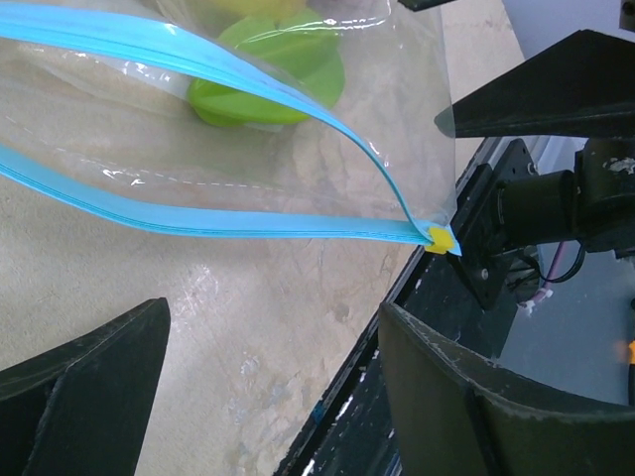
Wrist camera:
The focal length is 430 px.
If I'm looking through this camera, how far away is pixel (548, 261)? I need it in m. No need to be exact.
0.49 m

If I'm looking through this camera, how far away is pixel (33, 449)? I need it in m. No need to be exact.
0.07 m

If I'm looking through this camera, how far away is pixel (123, 347)? I need it in m. No need to be exact.
0.10 m

If I'm looking through this camera, how far away is pixel (203, 269)? I need it in m. No need to be exact.
0.22 m

